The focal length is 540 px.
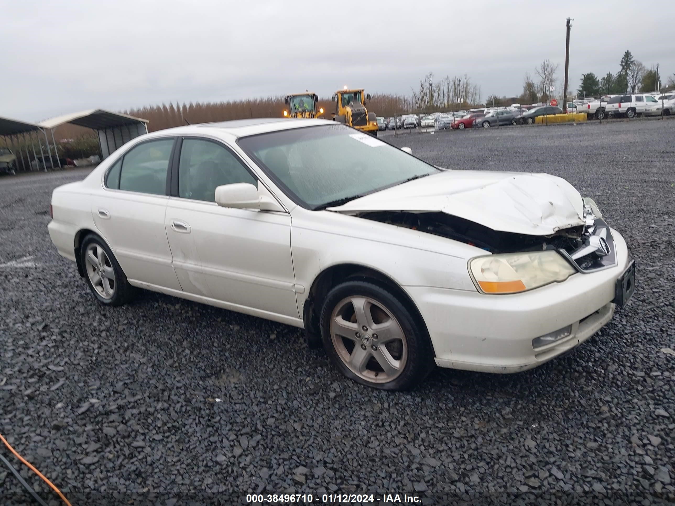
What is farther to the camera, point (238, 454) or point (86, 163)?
point (86, 163)

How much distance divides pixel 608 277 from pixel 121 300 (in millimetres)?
3660

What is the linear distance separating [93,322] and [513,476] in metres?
3.43

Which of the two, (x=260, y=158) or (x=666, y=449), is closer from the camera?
(x=666, y=449)

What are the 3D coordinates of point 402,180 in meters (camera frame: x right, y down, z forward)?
(0.45, -0.50, 3.72)

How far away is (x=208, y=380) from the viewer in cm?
328

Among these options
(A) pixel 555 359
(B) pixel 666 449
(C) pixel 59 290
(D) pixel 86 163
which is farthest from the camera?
(D) pixel 86 163

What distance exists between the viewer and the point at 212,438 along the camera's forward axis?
2.70 meters

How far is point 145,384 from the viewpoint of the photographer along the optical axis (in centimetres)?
329

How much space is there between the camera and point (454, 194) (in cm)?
297

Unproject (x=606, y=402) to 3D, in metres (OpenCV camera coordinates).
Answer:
(1.34, 0.74, 2.67)

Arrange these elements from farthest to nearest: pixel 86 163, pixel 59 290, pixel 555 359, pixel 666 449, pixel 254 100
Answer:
1. pixel 254 100
2. pixel 86 163
3. pixel 59 290
4. pixel 555 359
5. pixel 666 449

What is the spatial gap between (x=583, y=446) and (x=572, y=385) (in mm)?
507

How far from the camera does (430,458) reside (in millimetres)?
2422

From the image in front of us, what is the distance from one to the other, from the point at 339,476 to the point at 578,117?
36163 millimetres

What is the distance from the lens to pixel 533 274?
260 cm

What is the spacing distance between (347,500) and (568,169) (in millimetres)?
10617

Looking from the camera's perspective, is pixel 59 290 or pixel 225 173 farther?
pixel 59 290

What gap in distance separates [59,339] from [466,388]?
3.02 m

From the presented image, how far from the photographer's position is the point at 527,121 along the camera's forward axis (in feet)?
120

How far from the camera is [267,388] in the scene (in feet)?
10.3

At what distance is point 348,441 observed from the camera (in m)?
2.59

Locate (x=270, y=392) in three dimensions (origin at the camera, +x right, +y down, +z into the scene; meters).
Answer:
(-0.38, 0.80, 3.08)
